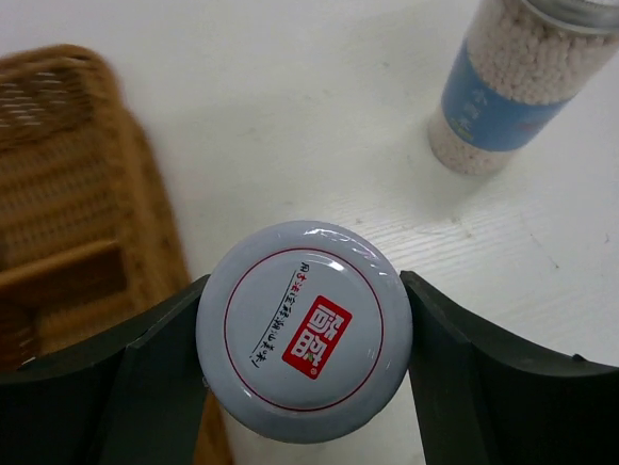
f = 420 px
farther from camera (the spot at <603, 15> vs the spot at <65, 188>) ... the spot at <65, 188>
the spot at <292, 257> distance from the spot at <508, 99> ... 136 mm
distance to the spot at <436, 128> minus distance to the spot at <508, 99> ... 73 mm
camera proximity the spot at <193, 441> vs the spot at <49, 238> ... the spot at <193, 441>
the spot at <292, 257> camera range ... 111 mm
distance between the spot at <193, 441> and the spot at <65, 188> ... 226 mm
